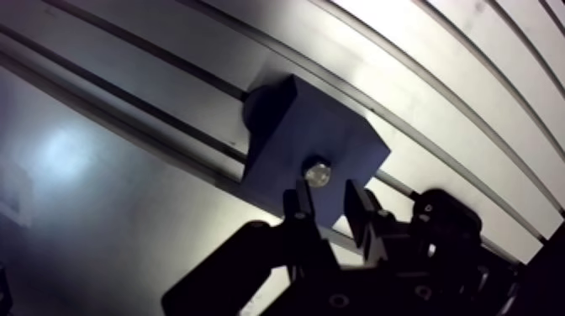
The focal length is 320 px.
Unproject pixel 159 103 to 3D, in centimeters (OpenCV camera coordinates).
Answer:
(-9.6, -5.0, 26.5)

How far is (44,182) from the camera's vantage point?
292mm

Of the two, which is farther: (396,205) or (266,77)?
(396,205)

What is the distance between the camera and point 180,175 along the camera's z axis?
0.282 metres

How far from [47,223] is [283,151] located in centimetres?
31.1

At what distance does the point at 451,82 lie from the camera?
0.249 metres

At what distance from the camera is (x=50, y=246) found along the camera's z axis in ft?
1.095

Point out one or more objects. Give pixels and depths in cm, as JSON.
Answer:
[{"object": "shiny round bolt", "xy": [318, 174], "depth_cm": 20.5}, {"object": "slotted table", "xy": [436, 92], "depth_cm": 25.4}, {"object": "blue block", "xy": [315, 139], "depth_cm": 20.3}]

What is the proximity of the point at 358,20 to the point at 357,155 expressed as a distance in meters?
0.115

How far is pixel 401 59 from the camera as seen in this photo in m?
0.250

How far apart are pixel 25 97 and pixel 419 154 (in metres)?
0.390

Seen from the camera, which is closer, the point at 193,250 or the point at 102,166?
the point at 102,166

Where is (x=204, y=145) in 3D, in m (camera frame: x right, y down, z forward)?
(-0.058, -0.014, 0.284)

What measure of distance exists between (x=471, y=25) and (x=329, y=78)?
0.465ft

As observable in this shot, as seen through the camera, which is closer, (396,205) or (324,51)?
(324,51)

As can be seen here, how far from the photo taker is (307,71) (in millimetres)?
252

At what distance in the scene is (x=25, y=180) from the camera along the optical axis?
0.292 metres

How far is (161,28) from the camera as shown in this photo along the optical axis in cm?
23.8
